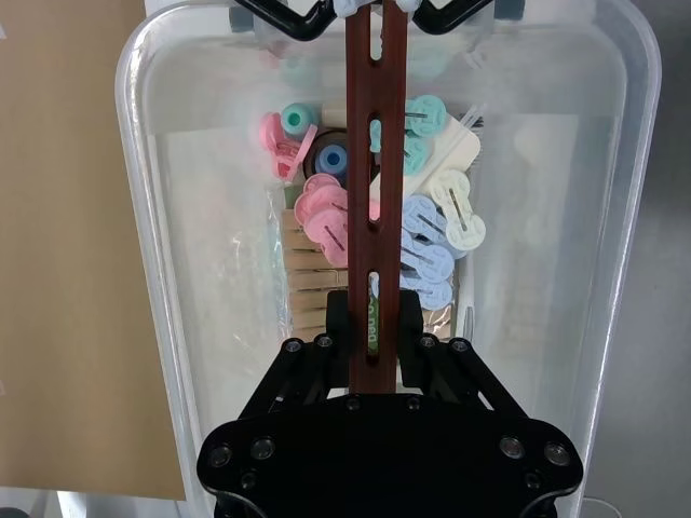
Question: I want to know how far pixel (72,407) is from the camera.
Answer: 45.4 cm.

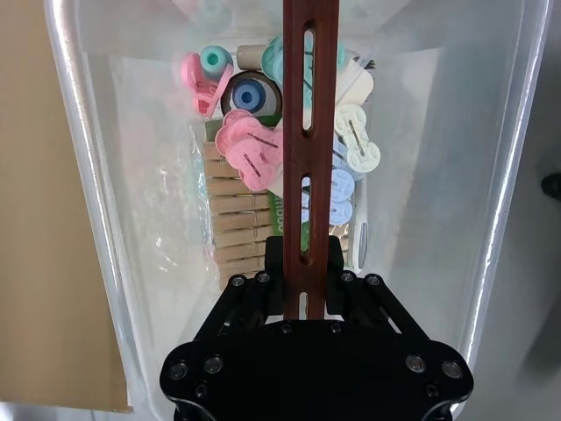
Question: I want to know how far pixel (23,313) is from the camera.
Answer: 44.8 cm.

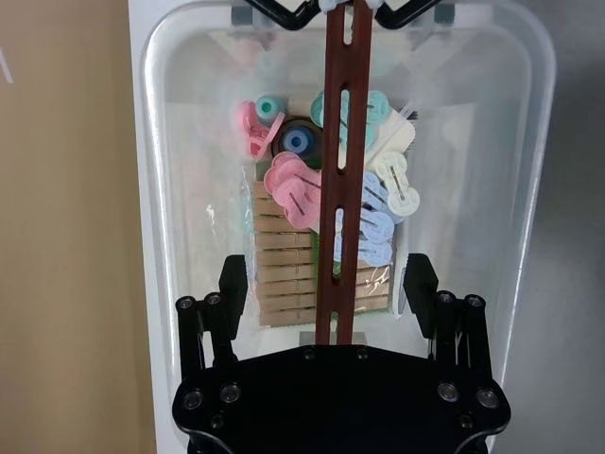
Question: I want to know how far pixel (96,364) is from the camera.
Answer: 45.1 cm.

